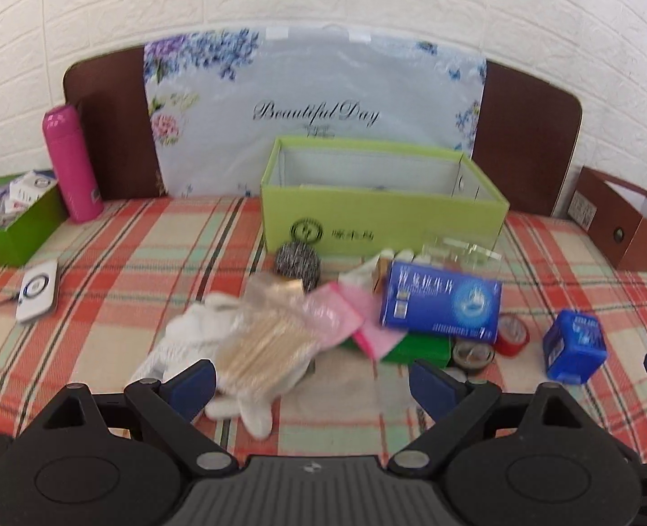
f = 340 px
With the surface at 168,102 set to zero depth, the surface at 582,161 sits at 80 mm.
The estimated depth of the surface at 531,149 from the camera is 457 mm.
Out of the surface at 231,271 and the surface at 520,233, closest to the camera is the surface at 231,271.
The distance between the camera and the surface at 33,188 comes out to 401 mm.
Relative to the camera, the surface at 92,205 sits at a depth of 446 mm.
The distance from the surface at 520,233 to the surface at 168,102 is 557 mm.
